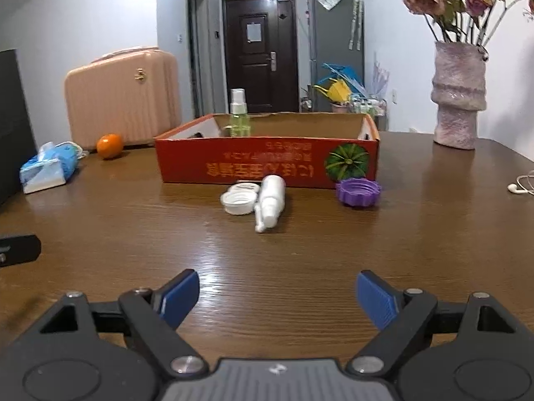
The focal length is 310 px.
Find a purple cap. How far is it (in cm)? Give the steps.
Location: (355, 192)
Edge pixels: (336, 191), (380, 193)
Size in pixels = sqrt((380 - 336)^2 + (193 - 191)^2) = 44 px
True size: about 5.3 cm
Distance from the camera = focal length * true size / size in pixels = 310 * 5.3 / 44 = 37.3 cm
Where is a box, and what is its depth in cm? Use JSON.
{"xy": [309, 149], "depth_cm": 39.3}
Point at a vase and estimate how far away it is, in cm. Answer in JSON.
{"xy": [458, 82], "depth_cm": 53.5}
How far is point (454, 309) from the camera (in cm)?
8.6
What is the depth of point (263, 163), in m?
0.42
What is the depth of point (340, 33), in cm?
276.0
